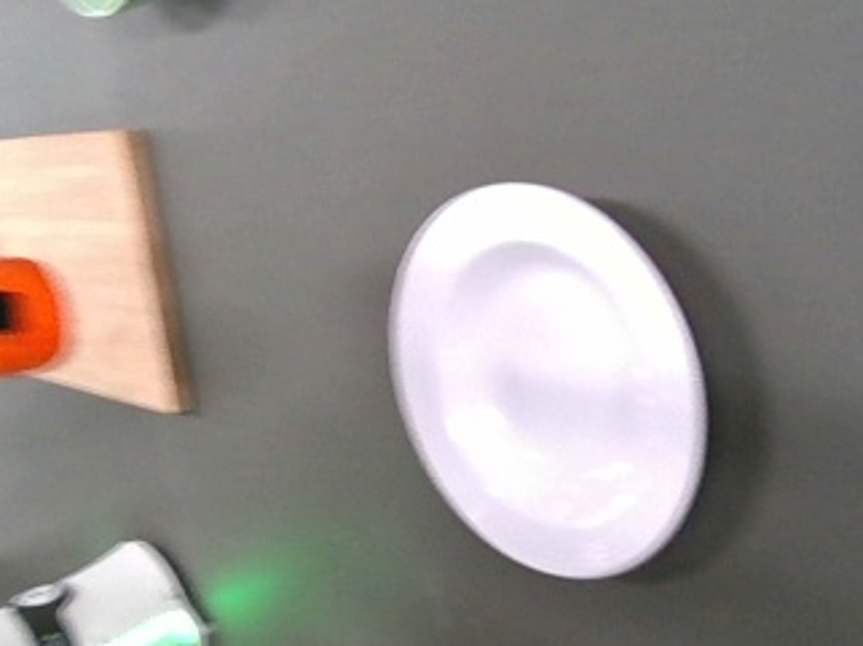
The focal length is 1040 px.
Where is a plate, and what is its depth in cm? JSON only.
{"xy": [540, 339], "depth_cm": 57.5}
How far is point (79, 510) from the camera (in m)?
1.15
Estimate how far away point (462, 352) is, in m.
0.61
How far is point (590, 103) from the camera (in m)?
0.52
